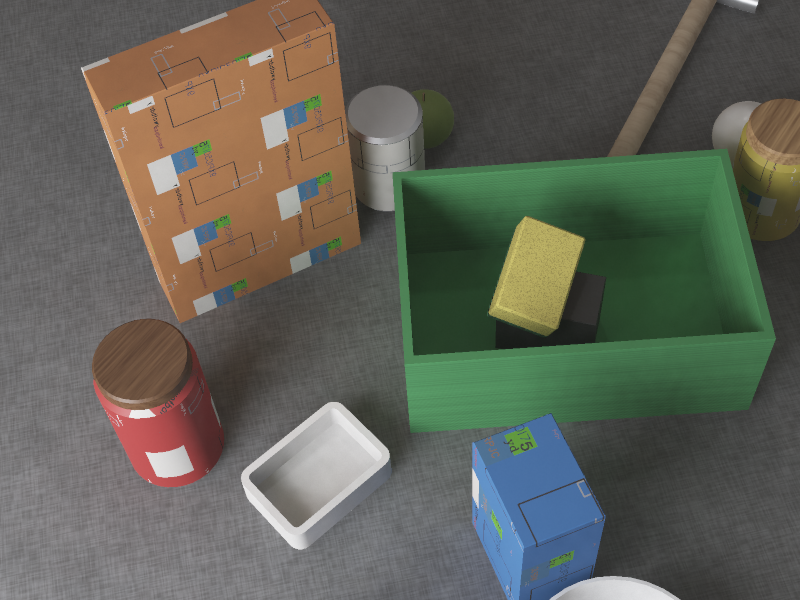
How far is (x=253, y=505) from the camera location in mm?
1085

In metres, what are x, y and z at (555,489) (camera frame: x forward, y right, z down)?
(0.916, 0.113, 0.138)

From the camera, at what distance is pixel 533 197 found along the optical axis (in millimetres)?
1155

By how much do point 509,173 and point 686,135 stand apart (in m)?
0.262

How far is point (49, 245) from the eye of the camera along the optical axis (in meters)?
1.250

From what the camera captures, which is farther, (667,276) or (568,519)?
(667,276)

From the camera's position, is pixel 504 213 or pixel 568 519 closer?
pixel 568 519

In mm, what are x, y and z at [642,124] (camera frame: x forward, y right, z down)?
(1269, 245, -177)

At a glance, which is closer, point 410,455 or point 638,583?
point 638,583

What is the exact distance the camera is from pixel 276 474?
43.17 inches

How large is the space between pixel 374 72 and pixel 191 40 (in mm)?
401

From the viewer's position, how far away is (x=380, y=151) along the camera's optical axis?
1.172 m

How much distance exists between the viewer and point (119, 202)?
127.6cm

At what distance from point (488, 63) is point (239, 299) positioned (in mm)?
388

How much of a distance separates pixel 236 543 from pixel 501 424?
0.827ft

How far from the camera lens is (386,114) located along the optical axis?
3.864 ft

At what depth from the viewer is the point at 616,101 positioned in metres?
1.319

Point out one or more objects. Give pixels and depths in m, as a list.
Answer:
- box (534, 510): 0.908 m
- tray (316, 474): 1.095 m
